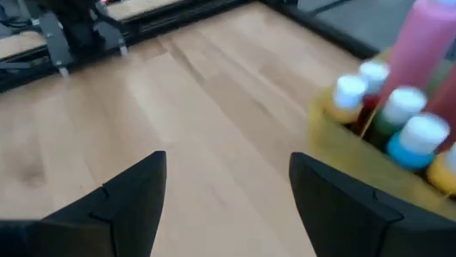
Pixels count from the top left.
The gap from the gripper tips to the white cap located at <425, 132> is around 20.1 centimetres.
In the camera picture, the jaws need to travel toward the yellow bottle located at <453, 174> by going down.
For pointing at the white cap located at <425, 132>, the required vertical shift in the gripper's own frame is down.
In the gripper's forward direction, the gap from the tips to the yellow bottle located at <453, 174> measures 9.3 centimetres.
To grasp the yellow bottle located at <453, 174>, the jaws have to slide right.
